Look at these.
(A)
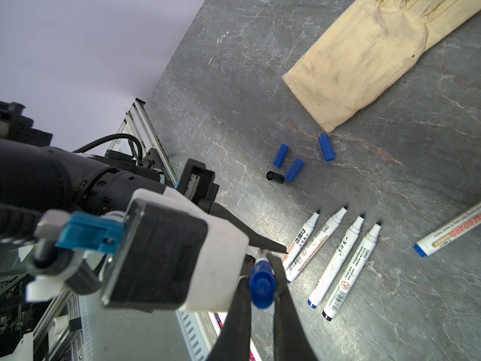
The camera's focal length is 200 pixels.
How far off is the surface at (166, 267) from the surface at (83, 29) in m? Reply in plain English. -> It comes to 0.654 metres.
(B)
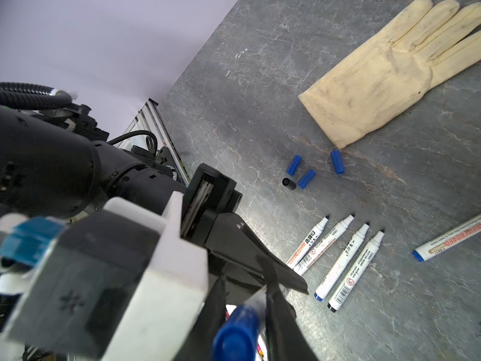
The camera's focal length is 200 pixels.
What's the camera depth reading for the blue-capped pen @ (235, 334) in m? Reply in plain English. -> Approximately 0.063 metres.
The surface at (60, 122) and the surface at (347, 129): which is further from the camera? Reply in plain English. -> The surface at (347, 129) is the more distant one.
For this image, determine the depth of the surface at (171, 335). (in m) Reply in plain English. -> 0.062 metres, roughly.
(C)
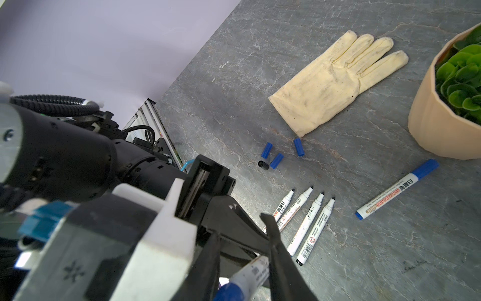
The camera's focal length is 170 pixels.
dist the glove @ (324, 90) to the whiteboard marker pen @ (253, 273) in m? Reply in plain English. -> About 0.362 metres apart.
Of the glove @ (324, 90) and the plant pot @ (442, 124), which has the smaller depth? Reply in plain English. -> The plant pot is closer to the camera.
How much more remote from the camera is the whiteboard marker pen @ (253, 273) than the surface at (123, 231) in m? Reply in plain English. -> The gap is 0.032 metres.
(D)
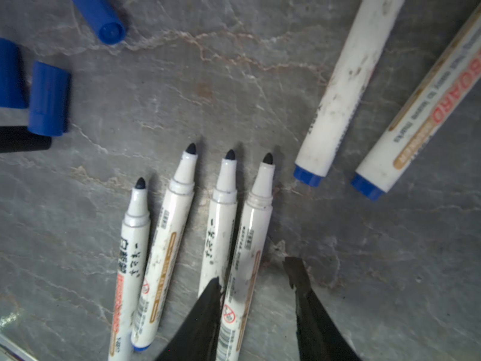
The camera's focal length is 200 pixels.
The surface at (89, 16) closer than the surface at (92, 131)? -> yes
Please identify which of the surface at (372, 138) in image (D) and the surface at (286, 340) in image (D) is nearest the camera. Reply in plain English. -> The surface at (372, 138) in image (D), I think.
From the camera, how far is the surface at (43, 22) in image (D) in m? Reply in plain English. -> That's 0.116 metres.
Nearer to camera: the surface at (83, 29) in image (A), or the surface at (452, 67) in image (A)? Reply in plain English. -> Looks like the surface at (452, 67) in image (A).
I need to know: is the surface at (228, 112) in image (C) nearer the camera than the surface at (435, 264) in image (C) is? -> no
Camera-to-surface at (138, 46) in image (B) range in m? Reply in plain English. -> Somewhere near 0.551 metres.
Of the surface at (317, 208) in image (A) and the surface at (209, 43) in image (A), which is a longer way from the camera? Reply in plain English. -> The surface at (209, 43) in image (A) is the farther one.
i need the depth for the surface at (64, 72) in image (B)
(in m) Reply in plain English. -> 0.528 metres, roughly.
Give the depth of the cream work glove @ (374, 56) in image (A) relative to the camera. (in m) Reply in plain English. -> The cream work glove @ (374, 56) in image (A) sits about 0.242 metres away.
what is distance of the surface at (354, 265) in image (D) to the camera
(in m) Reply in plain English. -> It's about 0.097 metres away.
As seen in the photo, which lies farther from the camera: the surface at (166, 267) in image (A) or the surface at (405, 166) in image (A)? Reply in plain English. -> Looks like the surface at (405, 166) in image (A).
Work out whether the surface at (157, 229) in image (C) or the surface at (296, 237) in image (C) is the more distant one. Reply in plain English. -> That would be the surface at (296, 237) in image (C).
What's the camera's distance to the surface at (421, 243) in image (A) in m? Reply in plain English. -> It's about 0.189 metres away.
